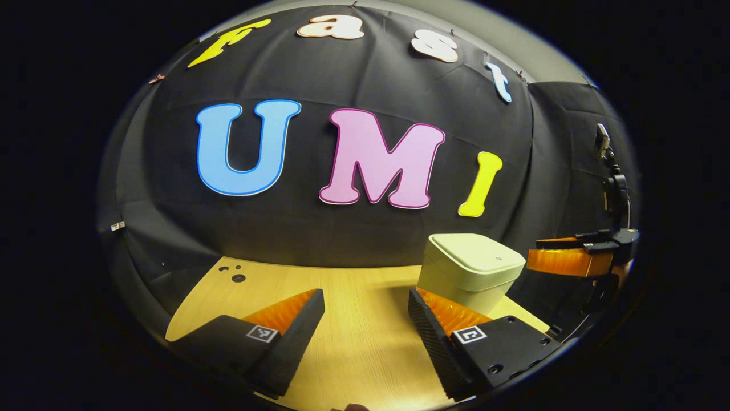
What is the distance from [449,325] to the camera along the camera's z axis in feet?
0.245

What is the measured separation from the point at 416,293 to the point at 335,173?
42.9 cm

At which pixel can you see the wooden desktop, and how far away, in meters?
(354,319), 0.419 meters

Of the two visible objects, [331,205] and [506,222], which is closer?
[331,205]

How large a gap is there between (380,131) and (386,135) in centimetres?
2.5

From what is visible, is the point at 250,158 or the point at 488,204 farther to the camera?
the point at 488,204

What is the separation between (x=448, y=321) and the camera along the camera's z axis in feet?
0.260

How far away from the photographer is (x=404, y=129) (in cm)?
48.4

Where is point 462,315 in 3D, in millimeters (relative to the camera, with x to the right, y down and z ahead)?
(60, 75, 82)

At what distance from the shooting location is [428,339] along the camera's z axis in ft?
0.259

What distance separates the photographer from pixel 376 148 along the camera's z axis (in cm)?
48.8

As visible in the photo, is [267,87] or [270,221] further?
[270,221]

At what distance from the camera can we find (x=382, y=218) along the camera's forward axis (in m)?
0.592

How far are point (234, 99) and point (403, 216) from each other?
2.281 feet

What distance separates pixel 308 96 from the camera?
394mm

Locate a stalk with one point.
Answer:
(610,171)

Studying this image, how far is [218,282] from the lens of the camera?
1.410 ft

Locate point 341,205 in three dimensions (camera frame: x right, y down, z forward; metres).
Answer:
(-0.071, -0.011, 0.544)

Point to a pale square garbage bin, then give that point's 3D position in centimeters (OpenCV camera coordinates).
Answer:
(469,268), at (18.8, 12.2, 27.4)

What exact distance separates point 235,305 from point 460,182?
0.876 m
